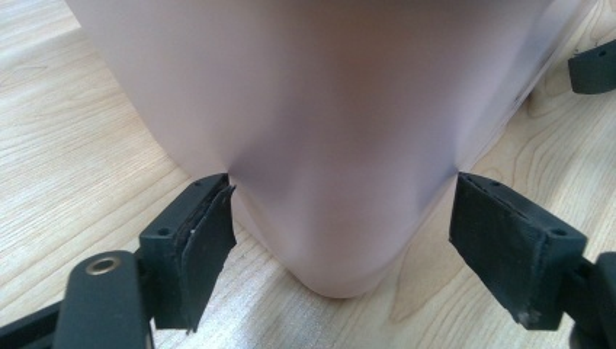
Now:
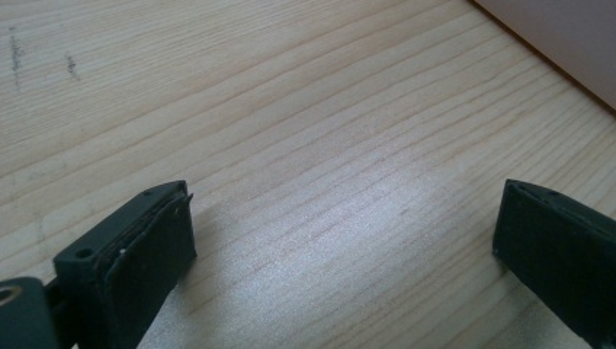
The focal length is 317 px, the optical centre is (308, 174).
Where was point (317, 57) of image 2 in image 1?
[48, 276]
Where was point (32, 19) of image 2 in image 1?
out of view
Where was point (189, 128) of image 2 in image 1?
out of view
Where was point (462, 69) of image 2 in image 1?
hidden
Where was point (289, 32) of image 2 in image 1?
[24, 252]
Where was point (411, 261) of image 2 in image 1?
out of view
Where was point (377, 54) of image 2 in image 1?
hidden
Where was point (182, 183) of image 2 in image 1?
on the gripper
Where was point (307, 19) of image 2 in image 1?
[46, 231]
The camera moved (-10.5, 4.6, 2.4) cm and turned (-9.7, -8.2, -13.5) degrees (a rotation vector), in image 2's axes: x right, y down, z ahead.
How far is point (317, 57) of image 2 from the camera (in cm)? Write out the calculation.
Same point in image 1: (48, 276)
Lens distortion: small
With the camera's turn undone = (48, 276) rotated by (9.7, 8.2, 13.5) degrees = (112, 163)
Disparity in x = 112 − 317 = -205 px
Pixels from centre = 112 − 308 = -196 px
Depth = (focal length × move right − pixels from centre × move ahead) / disparity = (317 × (-10.5) − (-196) × 2.4) / (-205) = (-3328.5 − (-470.4)) / (-205) = -2858.1 / (-205) = 13.9 cm
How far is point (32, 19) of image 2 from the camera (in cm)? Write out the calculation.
Same point in image 1: out of view, so can't triangulate
Estimated depth ≈ 14.8 cm
